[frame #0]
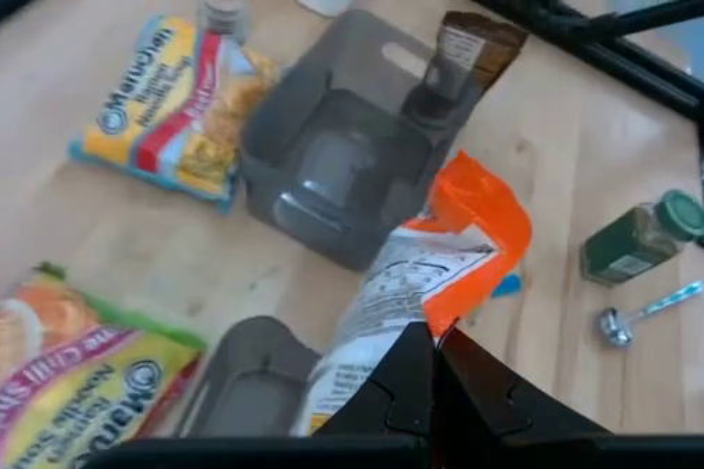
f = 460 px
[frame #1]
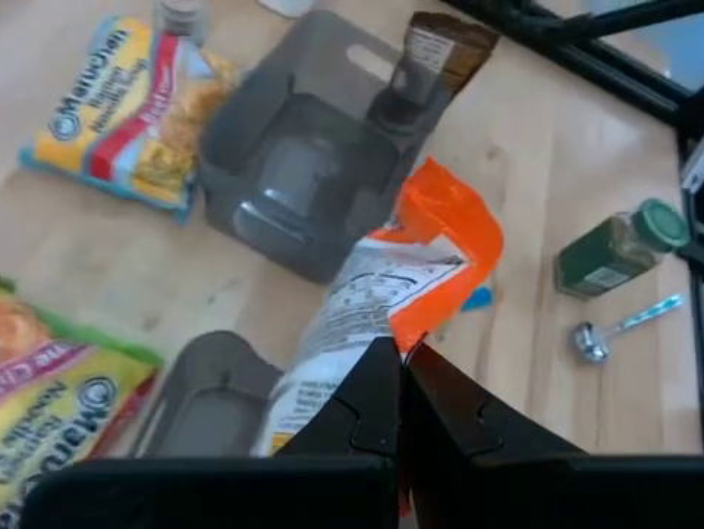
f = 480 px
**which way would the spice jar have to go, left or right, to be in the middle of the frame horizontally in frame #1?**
left

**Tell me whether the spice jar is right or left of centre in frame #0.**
right

